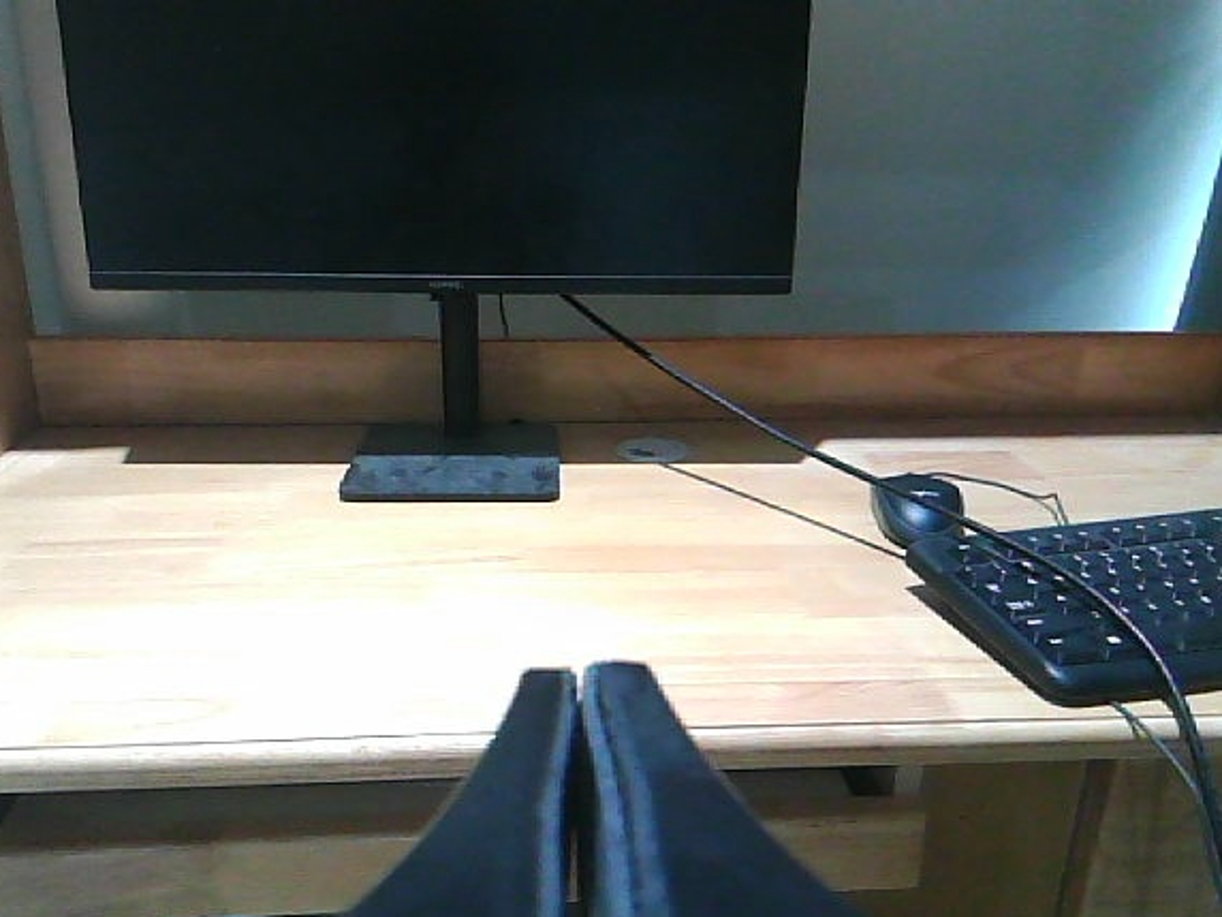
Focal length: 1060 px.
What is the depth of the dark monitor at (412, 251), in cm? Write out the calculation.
Actual size ≈ 52.9 cm
Edge pixels: (86, 251), (793, 251)
Apparent size = 793 - 86 = 707 px
Depth = focal length * actual size / apparent size = 1060 * 52.9 / 707 = 79.3 cm
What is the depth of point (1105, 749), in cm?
55.6
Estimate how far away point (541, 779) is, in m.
0.090
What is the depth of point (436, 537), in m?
0.756
